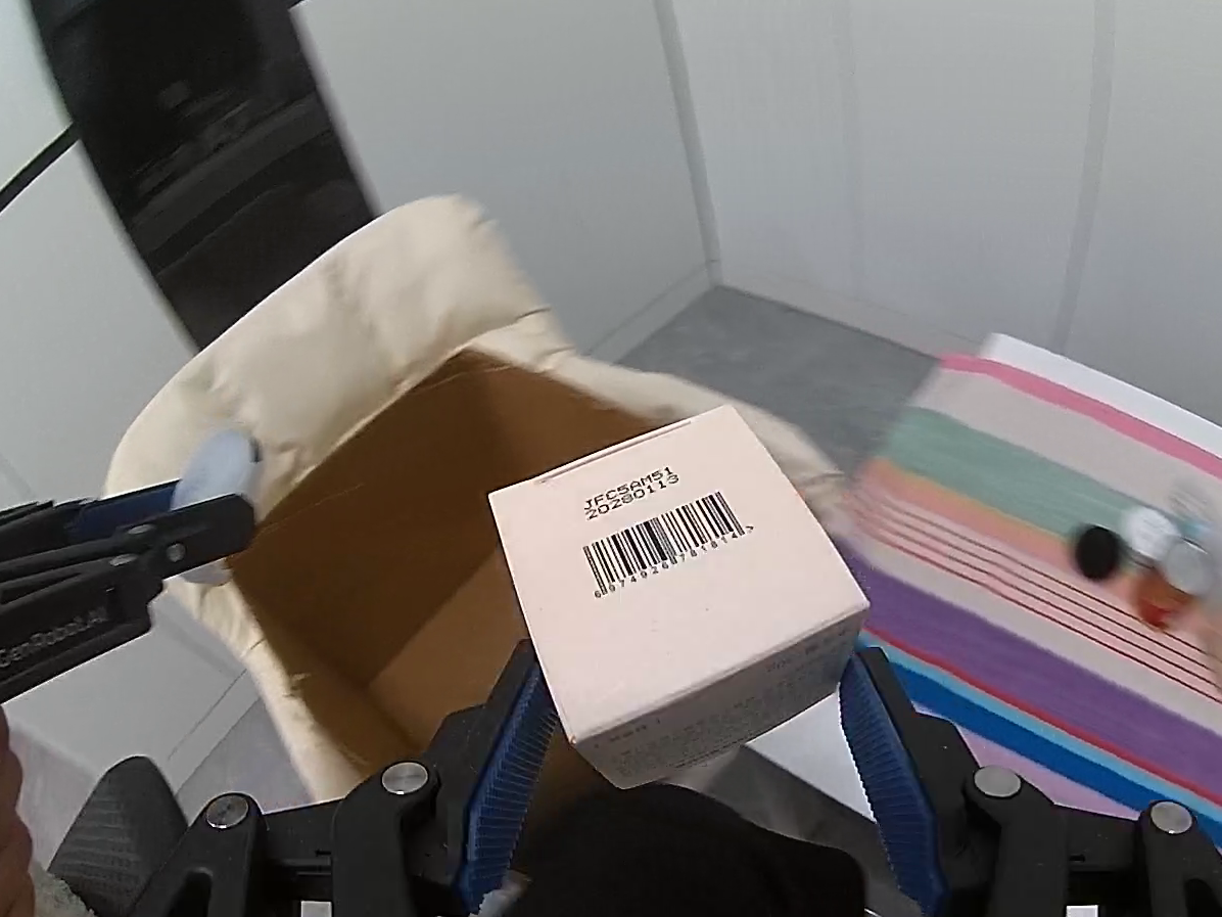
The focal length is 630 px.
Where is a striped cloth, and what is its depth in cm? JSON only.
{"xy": [1045, 665], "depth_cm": 42.0}
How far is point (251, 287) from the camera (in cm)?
76.7
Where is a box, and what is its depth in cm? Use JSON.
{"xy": [693, 609], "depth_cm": 9.5}
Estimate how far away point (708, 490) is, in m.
0.106
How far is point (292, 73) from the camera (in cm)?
64.3
